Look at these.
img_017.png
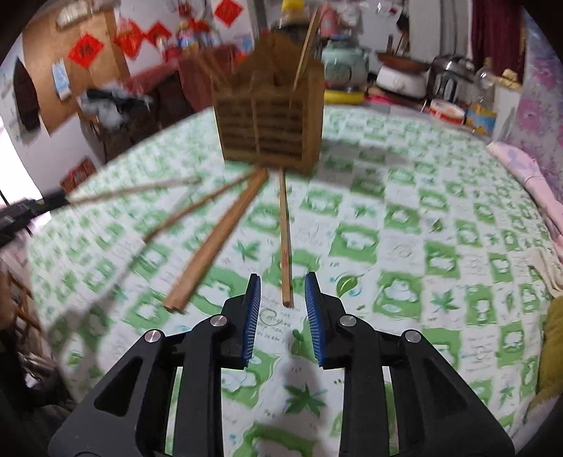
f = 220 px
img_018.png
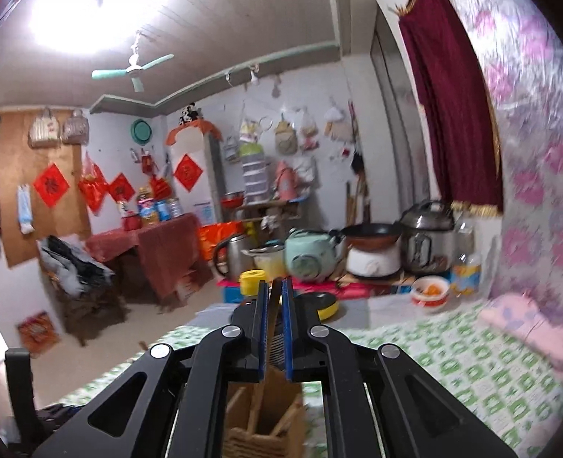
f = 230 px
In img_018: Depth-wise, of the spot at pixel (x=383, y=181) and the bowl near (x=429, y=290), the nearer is the bowl near (x=429, y=290).
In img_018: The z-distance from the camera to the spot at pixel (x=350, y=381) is 0.052 metres.
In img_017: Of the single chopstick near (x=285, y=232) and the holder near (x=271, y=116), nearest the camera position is the single chopstick.
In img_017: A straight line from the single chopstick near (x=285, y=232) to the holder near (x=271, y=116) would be 0.149 metres long.
